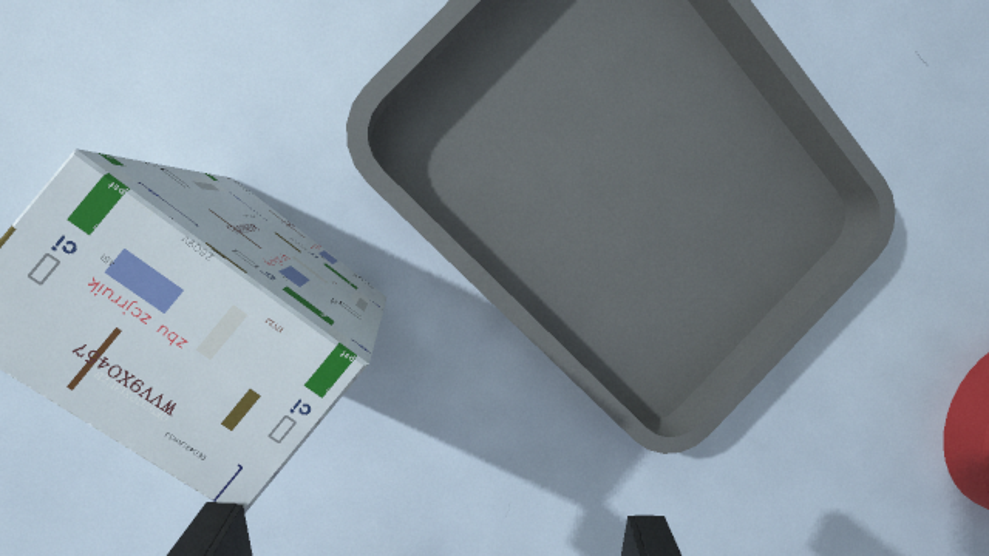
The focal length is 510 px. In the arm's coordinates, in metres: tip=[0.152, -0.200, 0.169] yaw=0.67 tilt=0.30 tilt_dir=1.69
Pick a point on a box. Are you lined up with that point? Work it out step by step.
Box: at (181, 318)
Where the gripper would land: (424, 393)
Gap right in the picture ≈ -0.050 m
Gap up in the picture ≈ 0.048 m
Picture right, in the arm's axes = (cos(yaw), sin(yaw)) = (cos(0.67), sin(0.67)) = (0.784, 0.621)
Picture up, in the arm's axes = (-sin(yaw), cos(yaw)) = (-0.621, 0.784)
Move = gap right × picture right + gap up × picture up = -0.050 × (0.784, 0.621) + 0.048 × (-0.621, 0.784) = (-0.069, 0.007) m
Target = tip + move = (0.152, -0.200) + (-0.069, 0.007) = (0.083, -0.193) m
Distance to move = √((-0.069)² + 0.007²) = 0.069 m
Lined up (within 0.02 m)? 0.069 ≥ 0.02, so no
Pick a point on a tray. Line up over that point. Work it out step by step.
Tray: at (628, 190)
Where the gripper would land: (424, 393)
Gap right in the picture ≈ 0.078 m
Gap up in the picture ≈ 0.081 m
Picture right, in the arm's axes = (cos(yaw), sin(yaw)) = (cos(0.67), sin(0.67)) = (0.784, 0.621)
Picture up, in the arm's axes = (-sin(yaw), cos(yaw)) = (-0.621, 0.784)
Move = gap right × picture right + gap up × picture up = 0.078 × (0.784, 0.621) + 0.081 × (-0.621, 0.784) = (0.011, 0.112) m
Target = tip + move = (0.152, -0.200) + (0.011, 0.112) = (0.163, -0.088) m
Distance to move = √(0.011² + 0.112²) = 0.113 m
Lined up before moving (within 0.02 m)? 0.113 ≥ 0.02, so no
